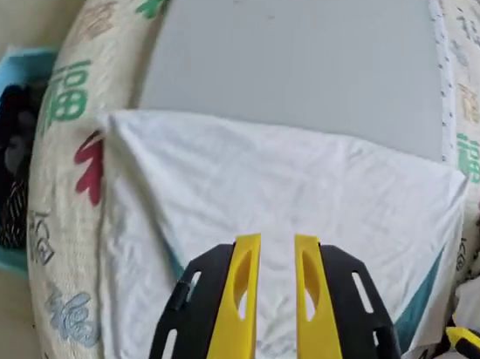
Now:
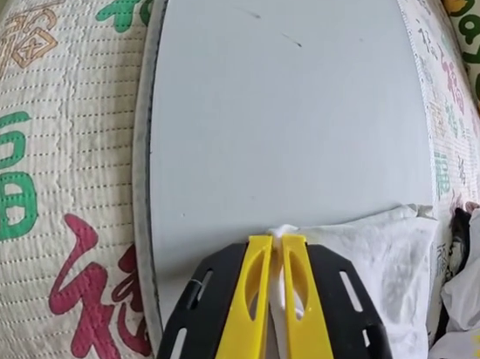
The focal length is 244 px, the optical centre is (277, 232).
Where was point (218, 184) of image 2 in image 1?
[179, 102]
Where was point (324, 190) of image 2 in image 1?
[269, 119]
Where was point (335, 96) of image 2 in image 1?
[300, 53]
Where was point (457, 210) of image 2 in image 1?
out of view
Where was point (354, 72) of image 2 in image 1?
[331, 37]
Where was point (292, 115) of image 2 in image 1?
[250, 64]
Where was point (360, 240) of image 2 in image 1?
[302, 168]
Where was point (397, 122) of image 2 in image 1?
[386, 83]
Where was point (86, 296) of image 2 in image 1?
[92, 158]
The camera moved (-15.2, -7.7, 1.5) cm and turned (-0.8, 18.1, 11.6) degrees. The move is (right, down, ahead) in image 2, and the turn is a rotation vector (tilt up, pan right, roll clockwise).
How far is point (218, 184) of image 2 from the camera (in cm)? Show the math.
Match in image 1: (179, 102)
Lens distortion: too large to triangulate
Depth ≈ 16.1 cm
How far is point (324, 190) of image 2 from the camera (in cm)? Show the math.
Match in image 1: (269, 119)
Lens distortion: too large to triangulate
Depth ≈ 21.6 cm
